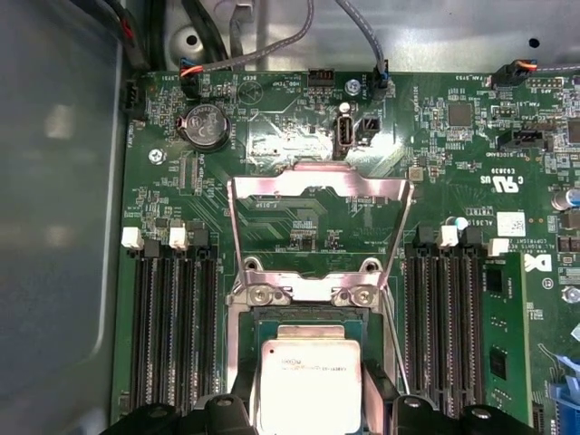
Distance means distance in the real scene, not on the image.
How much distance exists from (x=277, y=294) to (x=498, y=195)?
0.115 m

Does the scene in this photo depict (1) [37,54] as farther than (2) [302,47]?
No

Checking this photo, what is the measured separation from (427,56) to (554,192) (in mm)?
94

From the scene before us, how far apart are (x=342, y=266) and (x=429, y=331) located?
0.158 ft

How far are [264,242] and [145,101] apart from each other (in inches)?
3.60

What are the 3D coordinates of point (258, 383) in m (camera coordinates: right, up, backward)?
(-0.013, -0.066, -0.144)

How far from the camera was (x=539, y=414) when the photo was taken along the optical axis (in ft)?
0.496

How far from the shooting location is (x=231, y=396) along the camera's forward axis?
0.350ft

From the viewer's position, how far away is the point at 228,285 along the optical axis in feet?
0.544

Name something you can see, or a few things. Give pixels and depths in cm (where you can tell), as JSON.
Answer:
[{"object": "coin battery", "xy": [207, 125], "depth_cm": 16.8}, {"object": "cpu cover", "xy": [319, 177]}]

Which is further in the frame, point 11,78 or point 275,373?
point 275,373

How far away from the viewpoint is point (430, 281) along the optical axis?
0.162m

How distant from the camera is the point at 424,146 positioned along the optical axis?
0.172 m

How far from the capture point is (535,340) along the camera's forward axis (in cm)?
16.3

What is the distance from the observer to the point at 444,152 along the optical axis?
0.172m

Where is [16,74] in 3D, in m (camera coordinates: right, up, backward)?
(-0.084, 0.045, -0.109)

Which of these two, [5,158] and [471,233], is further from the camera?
[471,233]

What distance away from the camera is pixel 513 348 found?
0.137m
